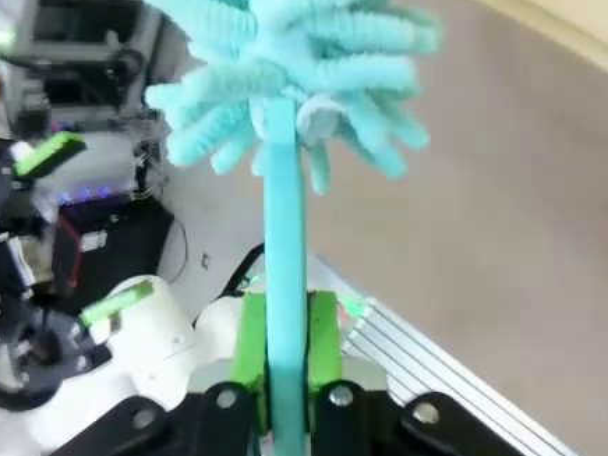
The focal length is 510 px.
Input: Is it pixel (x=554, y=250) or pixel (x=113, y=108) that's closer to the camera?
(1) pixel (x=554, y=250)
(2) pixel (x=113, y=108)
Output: 1
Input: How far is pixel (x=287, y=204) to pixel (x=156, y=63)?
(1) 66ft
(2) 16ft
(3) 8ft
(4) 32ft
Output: 3
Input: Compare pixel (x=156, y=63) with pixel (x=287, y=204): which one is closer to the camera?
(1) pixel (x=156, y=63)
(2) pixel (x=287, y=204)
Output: 2
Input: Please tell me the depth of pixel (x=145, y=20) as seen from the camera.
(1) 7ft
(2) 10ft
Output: 1
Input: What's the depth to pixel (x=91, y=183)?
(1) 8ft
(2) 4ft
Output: 1
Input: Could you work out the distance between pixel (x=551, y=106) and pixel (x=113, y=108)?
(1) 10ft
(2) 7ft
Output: 2
